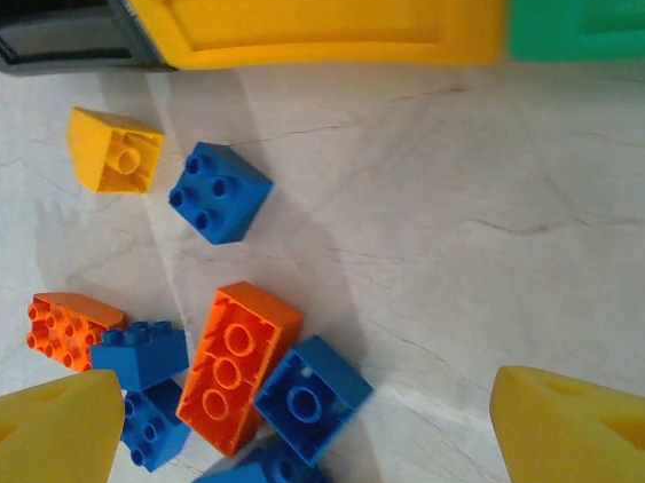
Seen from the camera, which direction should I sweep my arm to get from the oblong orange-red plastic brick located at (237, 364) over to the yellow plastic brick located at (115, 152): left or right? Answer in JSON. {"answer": "left"}
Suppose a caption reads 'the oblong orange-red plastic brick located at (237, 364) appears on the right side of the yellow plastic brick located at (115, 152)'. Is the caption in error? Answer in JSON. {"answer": "no"}
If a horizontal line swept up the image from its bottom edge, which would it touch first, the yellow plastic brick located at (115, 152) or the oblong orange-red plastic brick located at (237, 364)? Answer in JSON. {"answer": "the oblong orange-red plastic brick"}
